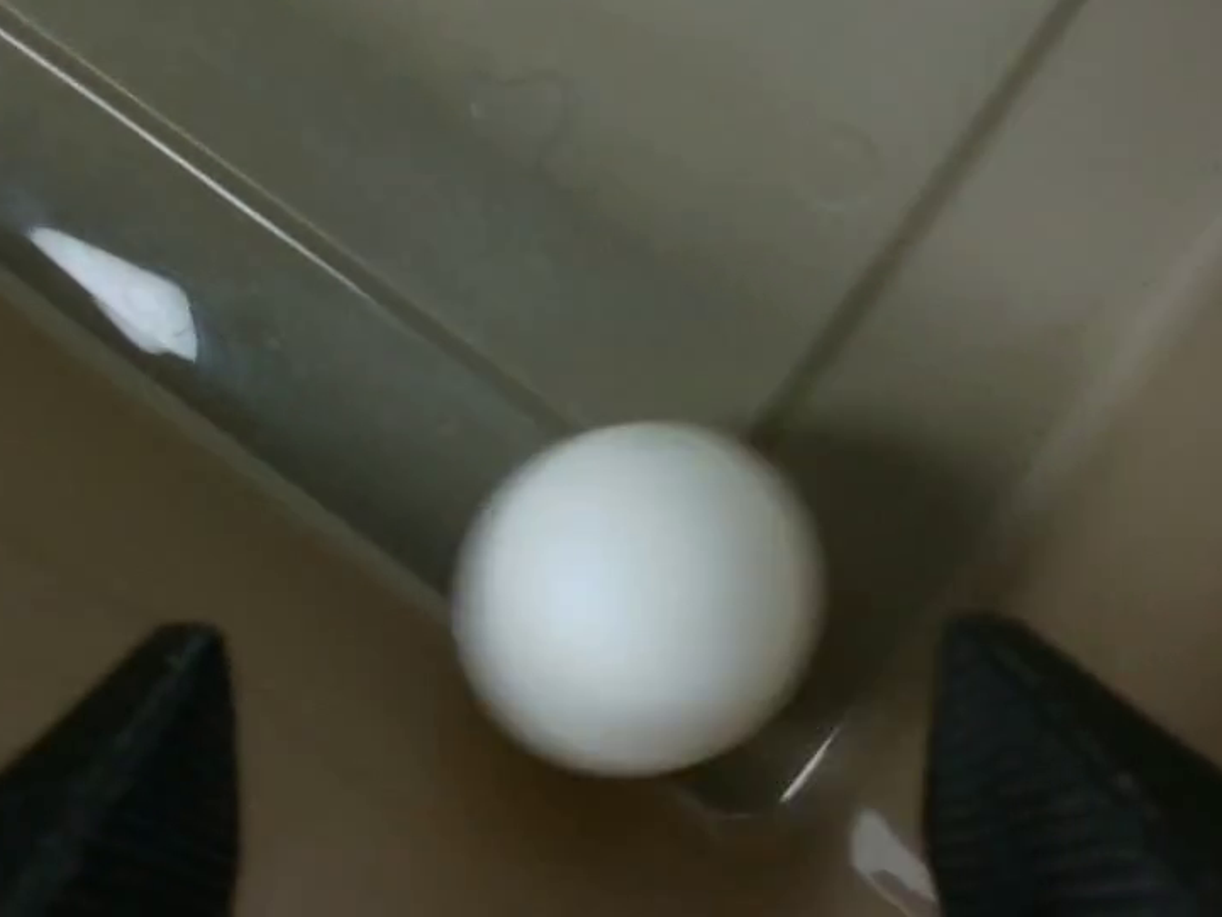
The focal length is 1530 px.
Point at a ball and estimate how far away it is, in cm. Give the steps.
Pixel: (638, 575)
Endpoints: (453, 600), (822, 600)
Apparent size = 822 - 453 = 369 px
Real size ≈ 4.3 cm
Depth = focal length × real size / apparent size = 1530 × 4.3 / 369 = 17.8 cm
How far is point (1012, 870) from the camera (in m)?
0.100
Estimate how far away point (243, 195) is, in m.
0.226
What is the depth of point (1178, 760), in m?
0.091
